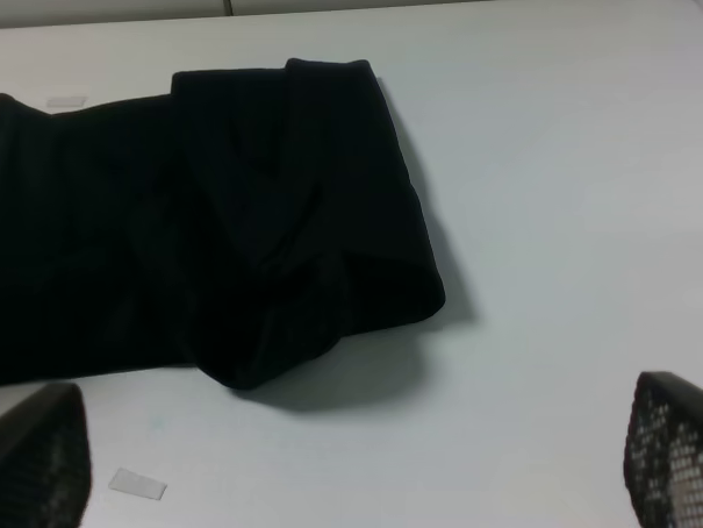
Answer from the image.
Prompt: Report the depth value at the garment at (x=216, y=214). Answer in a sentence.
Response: The garment sits about 18.3 inches away.

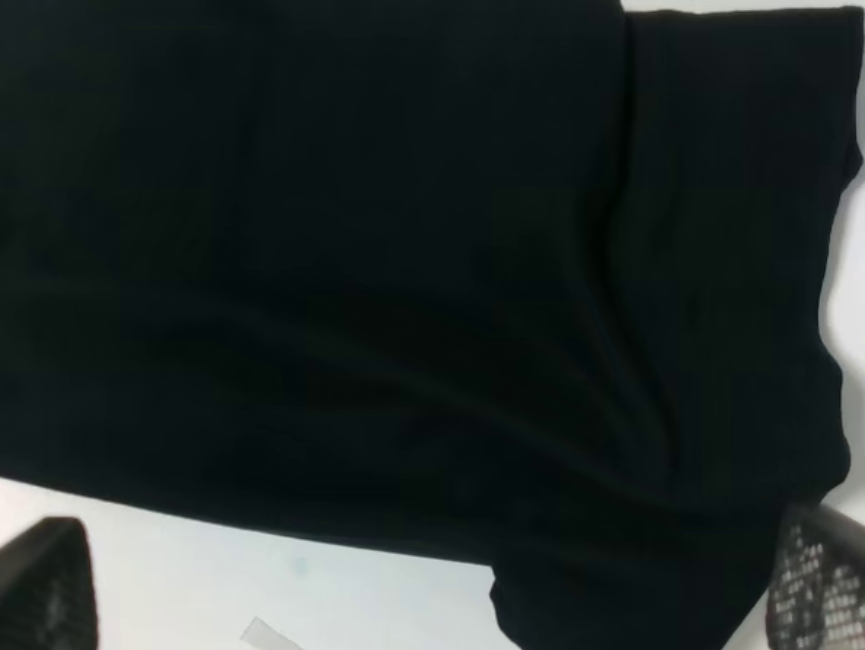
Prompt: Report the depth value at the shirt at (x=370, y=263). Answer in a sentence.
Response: The shirt at (x=370, y=263) sits about 14.3 inches away.

